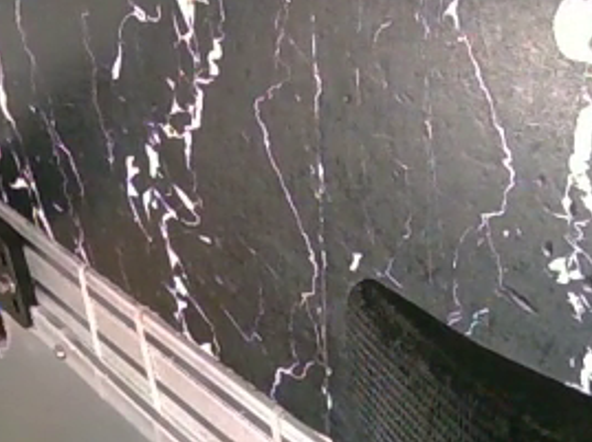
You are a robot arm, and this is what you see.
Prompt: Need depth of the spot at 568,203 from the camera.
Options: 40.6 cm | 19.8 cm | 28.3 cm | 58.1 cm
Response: 19.8 cm

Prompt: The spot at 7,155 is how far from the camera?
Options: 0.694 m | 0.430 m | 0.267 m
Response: 0.430 m

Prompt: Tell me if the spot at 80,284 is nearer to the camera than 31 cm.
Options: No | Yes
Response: No

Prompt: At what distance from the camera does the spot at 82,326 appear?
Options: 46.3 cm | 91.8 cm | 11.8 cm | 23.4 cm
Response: 46.3 cm

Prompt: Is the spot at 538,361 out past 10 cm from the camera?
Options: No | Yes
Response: Yes

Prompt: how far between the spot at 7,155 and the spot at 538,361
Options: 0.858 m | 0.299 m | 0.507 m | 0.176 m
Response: 0.299 m

